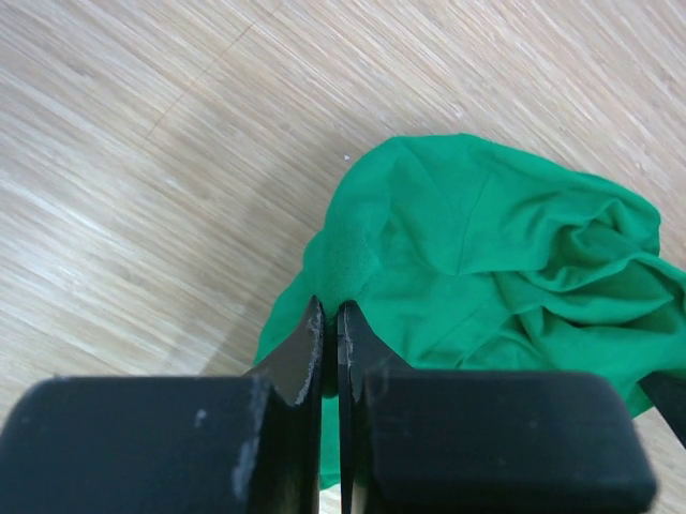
> Let me check the distance from the green t-shirt at (481, 257) to the spot at (94, 38).
Options: 0.28 m | 0.16 m | 0.09 m
0.28 m
> I'd like the distance from the camera to the green t-shirt at (481, 257).
Options: 0.15 m | 0.30 m | 0.59 m | 1.15 m
0.30 m
> Tell me: the spot at (595, 56) or the spot at (506, 183), which is nearer the camera?
Options: the spot at (595, 56) | the spot at (506, 183)
the spot at (506, 183)
